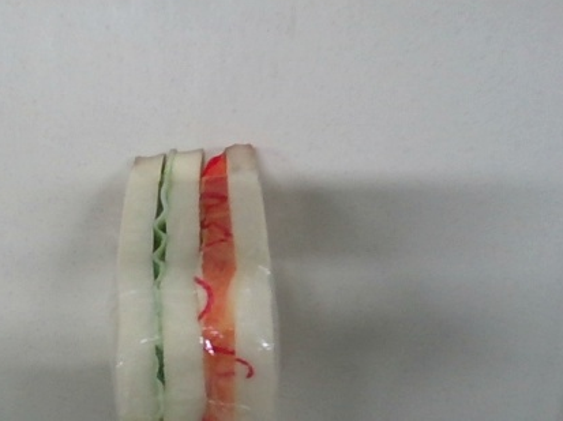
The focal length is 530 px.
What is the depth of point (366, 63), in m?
0.19
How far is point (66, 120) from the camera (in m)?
0.20
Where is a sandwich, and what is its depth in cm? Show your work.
Location: (195, 376)
Endpoints: (115, 369), (276, 369)
Size in pixels = 276 − 115 = 161 px
True size ≈ 4.8 cm
Distance = focal length × true size / size in pixels = 530 × 4.8 / 161 = 15.8 cm
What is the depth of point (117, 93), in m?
0.20
